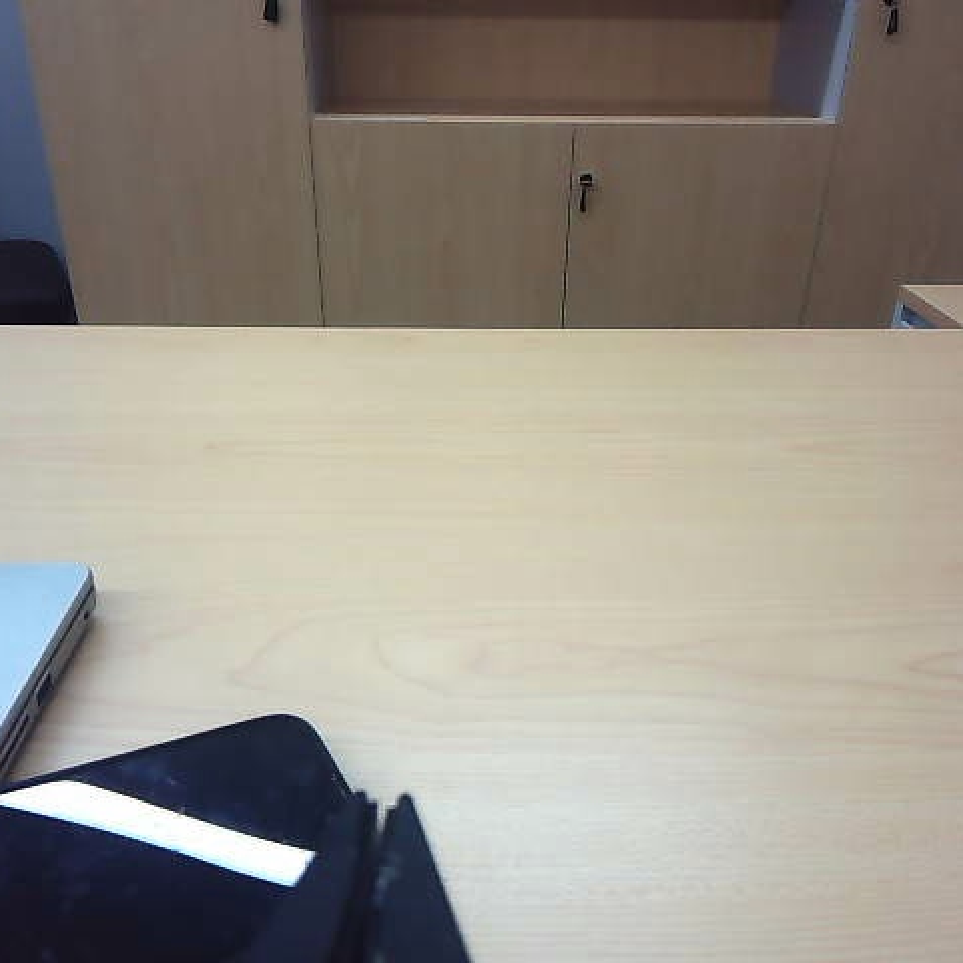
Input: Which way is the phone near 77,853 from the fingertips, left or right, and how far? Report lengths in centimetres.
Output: left by 9.9 centimetres
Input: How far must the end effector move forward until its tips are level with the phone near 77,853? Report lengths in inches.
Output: approx. 3.7 inches
